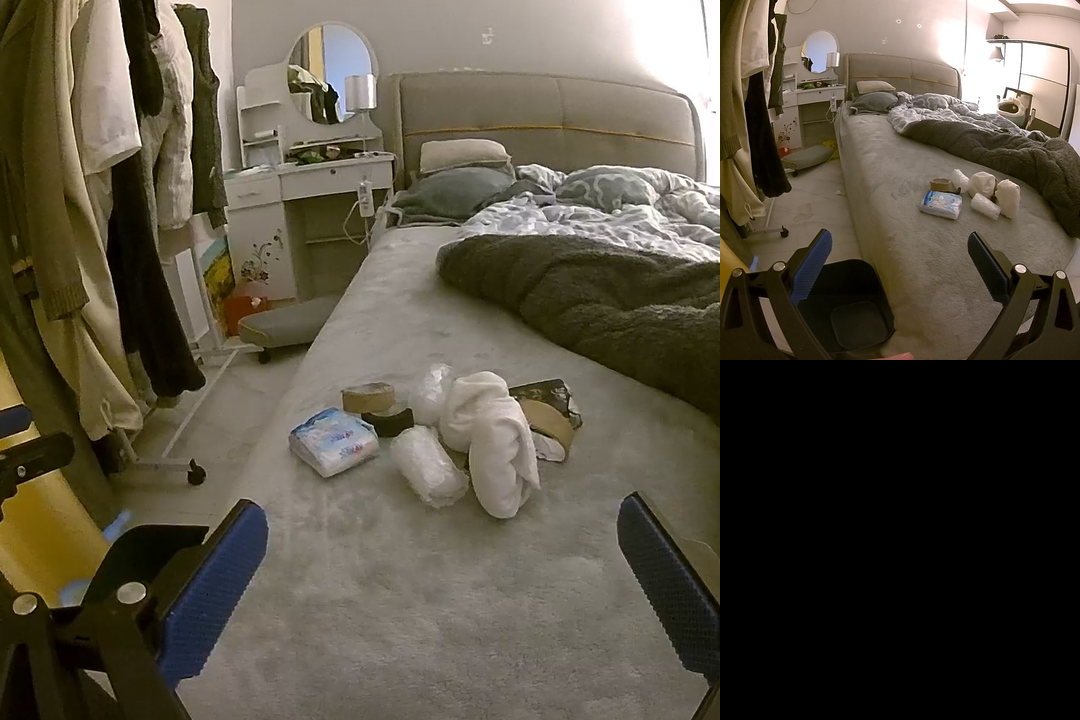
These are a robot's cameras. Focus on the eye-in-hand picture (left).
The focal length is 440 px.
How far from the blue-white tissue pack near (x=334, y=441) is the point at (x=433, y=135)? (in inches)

66.9 in

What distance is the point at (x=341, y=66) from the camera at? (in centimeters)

173.3 cm.

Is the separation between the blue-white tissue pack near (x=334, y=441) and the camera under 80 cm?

yes

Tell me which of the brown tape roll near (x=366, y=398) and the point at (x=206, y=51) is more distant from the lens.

the point at (x=206, y=51)

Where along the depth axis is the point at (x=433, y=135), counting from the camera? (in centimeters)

Maybe 167.0 cm.

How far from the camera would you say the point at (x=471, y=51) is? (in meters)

The camera is 1.619 m from the point at (x=471, y=51).

